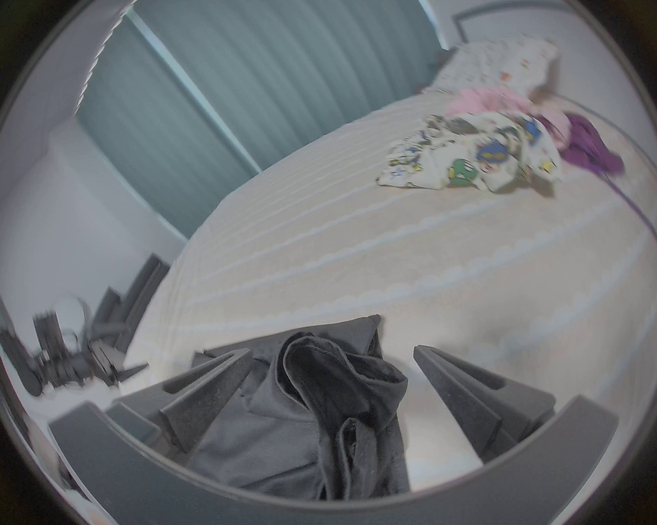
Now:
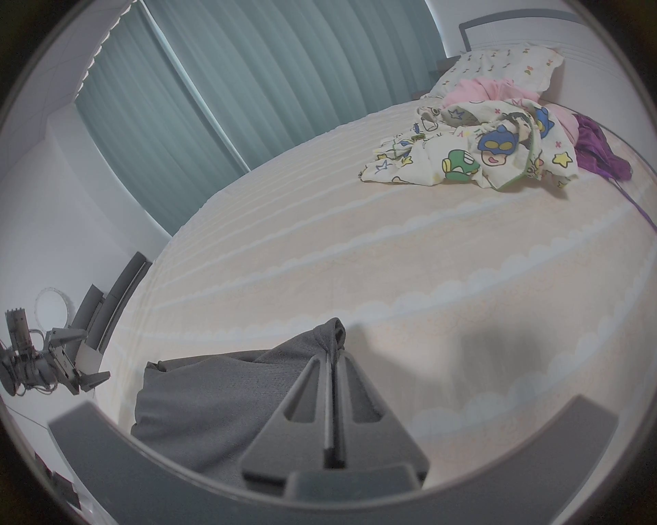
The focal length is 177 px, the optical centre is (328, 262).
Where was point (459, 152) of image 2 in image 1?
[460, 161]
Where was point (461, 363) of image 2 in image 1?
[464, 322]
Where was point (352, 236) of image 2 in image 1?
[377, 235]
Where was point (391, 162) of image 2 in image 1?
[404, 168]
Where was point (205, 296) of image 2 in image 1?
[246, 291]
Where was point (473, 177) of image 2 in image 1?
[473, 182]
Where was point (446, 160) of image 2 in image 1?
[450, 168]
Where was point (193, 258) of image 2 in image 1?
[222, 259]
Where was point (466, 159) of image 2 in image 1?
[467, 167]
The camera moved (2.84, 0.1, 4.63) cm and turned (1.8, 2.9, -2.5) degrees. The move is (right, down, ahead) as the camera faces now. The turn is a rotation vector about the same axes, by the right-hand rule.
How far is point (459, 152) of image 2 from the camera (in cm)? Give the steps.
Match in image 1: (460, 161)
Lens distortion: too large to triangulate
Estimated depth ≈ 15.2 cm
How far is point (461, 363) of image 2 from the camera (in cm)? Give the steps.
Match in image 1: (464, 322)
Lens distortion: too large to triangulate
Estimated depth ≈ 7.8 cm
